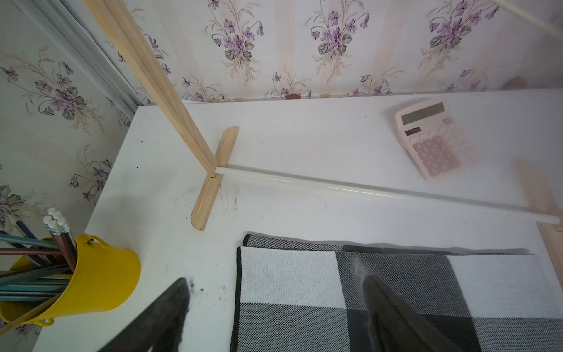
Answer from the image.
Q: Which way is the yellow pencil cup from the gripper, left or right? Reply in plain English.
A: Left, as far as I can tell.
Q: Is the pink calculator on the left or right of the gripper as seen in the photo? Reply in plain English.
A: From what I can see, right.
Q: How far does the TCP still need to travel forward to reach the level of the yellow pencil cup (cm)? Reply in plain English.
A: Roughly 12.5 cm.
Q: Tell me whether the jaws would still fall short of the pink calculator once pushed 10 cm along their axis. Return a boolean.
A: True
